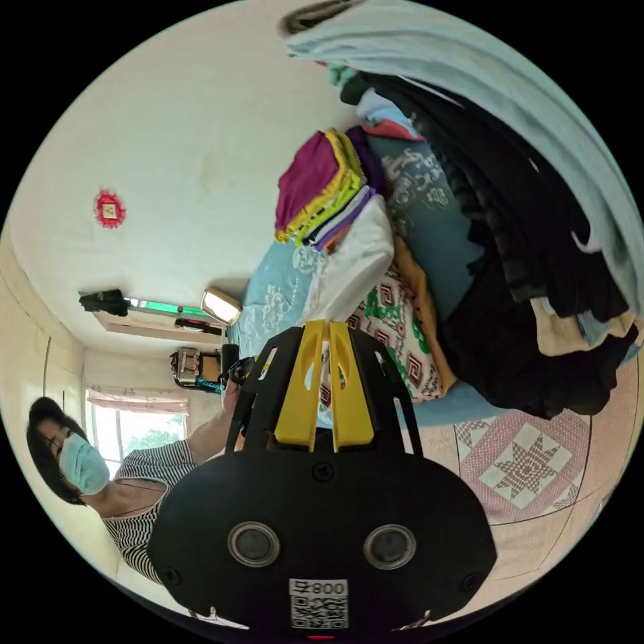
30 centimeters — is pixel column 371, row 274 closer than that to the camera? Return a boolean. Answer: false
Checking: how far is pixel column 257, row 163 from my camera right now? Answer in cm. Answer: 80.8 centimeters
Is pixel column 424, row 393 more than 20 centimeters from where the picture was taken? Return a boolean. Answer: true
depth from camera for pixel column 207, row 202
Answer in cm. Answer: 95.0 centimeters
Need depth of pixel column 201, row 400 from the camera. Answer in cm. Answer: 377.1 centimeters
